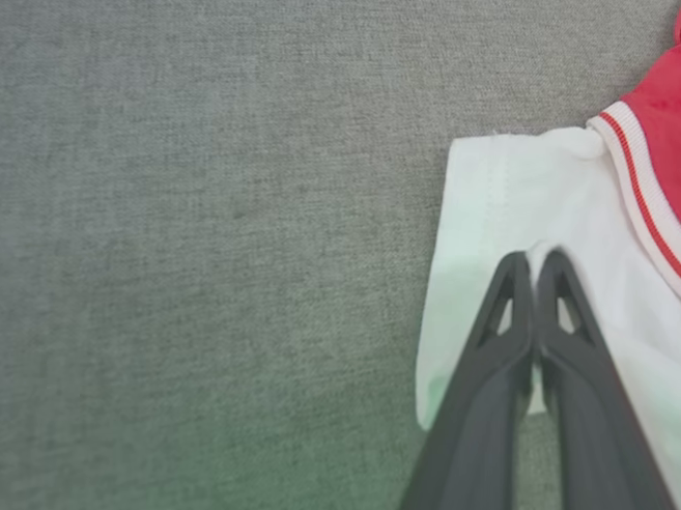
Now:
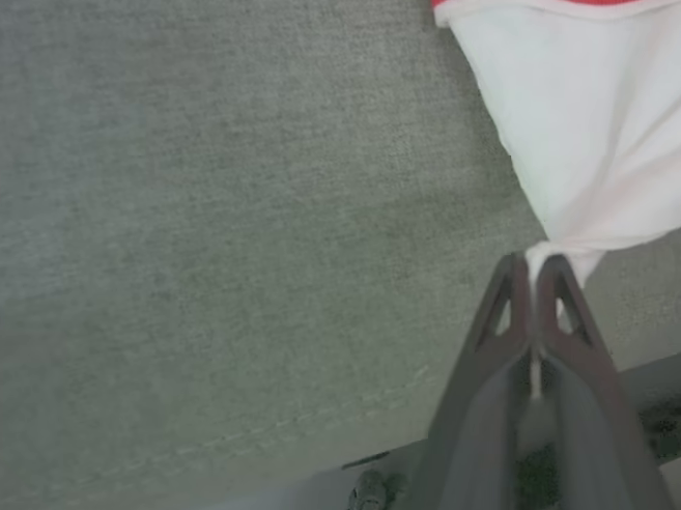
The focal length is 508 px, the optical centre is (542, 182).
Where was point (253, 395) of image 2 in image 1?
out of view
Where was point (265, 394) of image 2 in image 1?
out of view
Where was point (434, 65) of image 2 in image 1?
hidden
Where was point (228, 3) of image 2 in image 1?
[203, 441]
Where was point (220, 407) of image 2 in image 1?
out of view
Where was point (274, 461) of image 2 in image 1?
out of view
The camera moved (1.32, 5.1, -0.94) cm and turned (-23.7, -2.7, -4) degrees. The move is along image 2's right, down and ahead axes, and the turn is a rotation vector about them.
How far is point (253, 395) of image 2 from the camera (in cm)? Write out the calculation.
Same point in image 1: out of view, so can't triangulate
Depth by eye ≈ 13.7 cm
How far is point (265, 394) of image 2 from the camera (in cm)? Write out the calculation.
Same point in image 1: out of view, so can't triangulate
Depth by eye ≈ 13.8 cm
